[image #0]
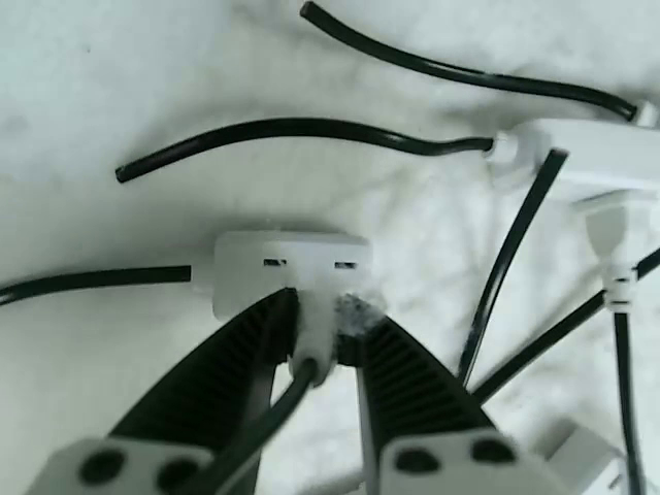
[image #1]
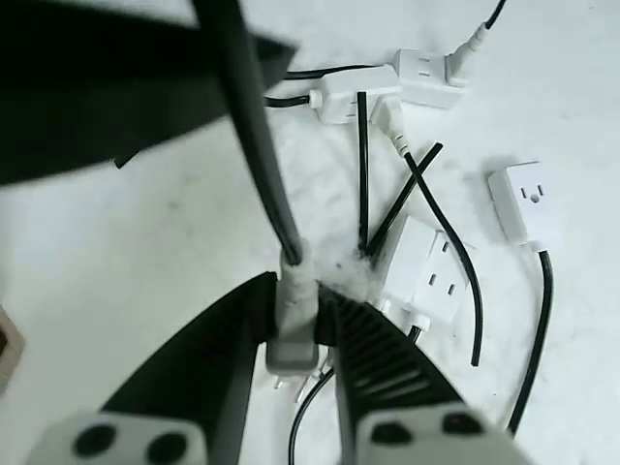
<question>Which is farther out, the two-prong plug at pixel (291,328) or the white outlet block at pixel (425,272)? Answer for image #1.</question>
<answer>white outlet block</answer>
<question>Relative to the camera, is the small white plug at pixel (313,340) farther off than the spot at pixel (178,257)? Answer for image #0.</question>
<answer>No</answer>
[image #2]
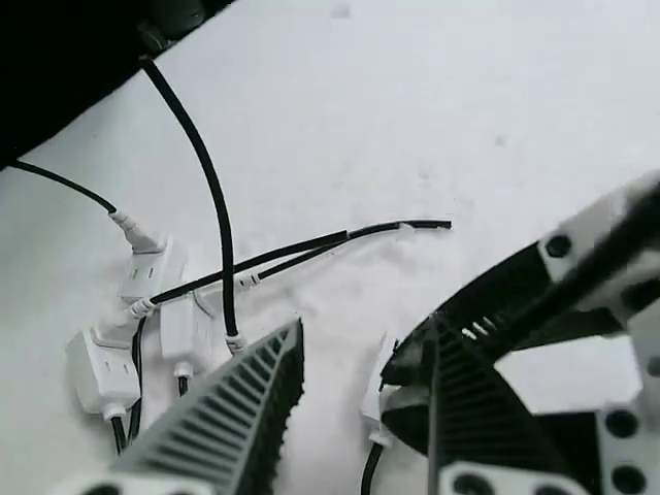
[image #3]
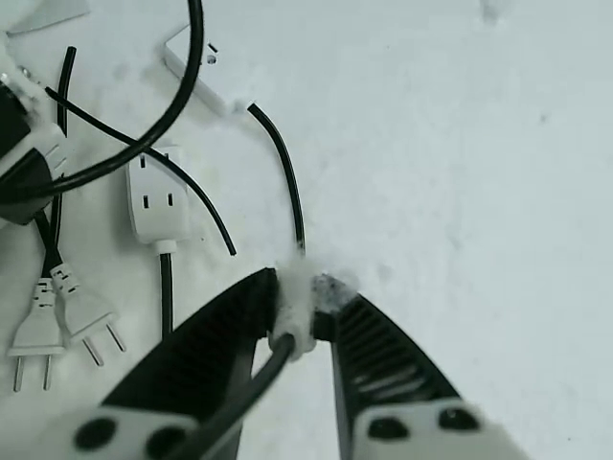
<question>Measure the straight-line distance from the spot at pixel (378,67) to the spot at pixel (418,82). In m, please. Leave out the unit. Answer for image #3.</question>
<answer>0.028</answer>
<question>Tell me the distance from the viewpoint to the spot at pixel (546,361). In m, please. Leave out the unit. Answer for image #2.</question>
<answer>0.231</answer>
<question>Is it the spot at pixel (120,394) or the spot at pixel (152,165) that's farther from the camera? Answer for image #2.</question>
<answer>spot at pixel (152,165)</answer>
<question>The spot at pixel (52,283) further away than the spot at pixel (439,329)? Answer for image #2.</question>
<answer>Yes</answer>
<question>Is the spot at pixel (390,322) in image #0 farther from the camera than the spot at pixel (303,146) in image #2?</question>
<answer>No</answer>
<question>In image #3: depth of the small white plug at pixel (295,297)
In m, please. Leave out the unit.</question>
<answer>0.122</answer>
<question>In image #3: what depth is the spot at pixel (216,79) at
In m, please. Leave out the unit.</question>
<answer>0.245</answer>
